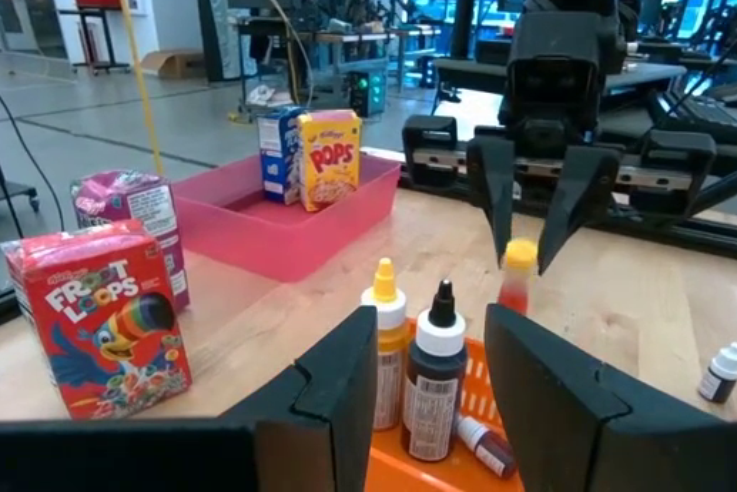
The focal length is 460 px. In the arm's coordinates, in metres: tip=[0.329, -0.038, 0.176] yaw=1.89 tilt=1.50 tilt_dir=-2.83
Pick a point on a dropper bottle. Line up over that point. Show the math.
Dropper bottle: at (384, 294)
Where the gripper would land: below the picture
Gap right in the picture ≈ -0.004 m
Gap up in the picture ≈ 0.140 m
Picture right, in the arm's axes = (cos(yaw), sin(yaw)) = (cos(1.89), sin(1.89)) = (-0.314, 0.949)
Picture up, in the arm's axes = (-sin(yaw), cos(yaw)) = (-0.949, -0.314)
Move = gap right × picture right + gap up × picture up = -0.004 × (-0.314, 0.949) + 0.140 × (-0.949, -0.314) = (-0.132, -0.048) m
Goal = tip + move = (0.329, -0.038) + (-0.132, -0.048) = (0.197, -0.086) m
Distance to move = √((-0.132)² + (-0.048)²) = 0.140 m
Already lined up (within 0.02 m)? 0.140 ≥ 0.02, so no
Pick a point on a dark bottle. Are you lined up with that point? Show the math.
Dark bottle: at (436, 358)
Where the gripper would land: below the picture
Gap right in the picture ≈ 0.028 m
Gap up in the picture ≈ 0.112 m
Picture right, in the arm's axes = (cos(yaw), sin(yaw)) = (cos(1.89), sin(1.89)) = (-0.314, 0.949)
Picture up, in the arm's axes = (-sin(yaw), cos(yaw)) = (-0.949, -0.314)
Move = gap right × picture right + gap up × picture up = 0.028 × (-0.314, 0.949) + 0.112 × (-0.949, -0.314) = (-0.115, -0.009) m
Goal = tip + move = (0.329, -0.038) + (-0.115, -0.009) = (0.214, -0.047) m
Distance to move = √((-0.115)² + (-0.009)²) = 0.115 m
Lined up (within 0.02 m)? 0.115 ≥ 0.02, so no
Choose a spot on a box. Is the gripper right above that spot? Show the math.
Box: at (89, 273)
Where the gripper would land: below the picture
Gap right in the picture ≈ -0.174 m
Gap up in the picture ≈ 0.140 m
Picture right, in the arm's axes = (cos(yaw), sin(yaw)) = (cos(1.89), sin(1.89)) = (-0.314, 0.949)
Picture up, in the arm's axes = (-sin(yaw), cos(yaw)) = (-0.949, -0.314)
Move = gap right × picture right + gap up × picture up = -0.174 × (-0.314, 0.949) + 0.140 × (-0.949, -0.314) = (-0.078, -0.209) m
Goal = tip + move = (0.329, -0.038) + (-0.078, -0.209) = (0.251, -0.247) m
Distance to move = √((-0.078)² + (-0.209)²) = 0.223 m
Lined up (within 0.02 m)? 0.223 ≥ 0.02, so no
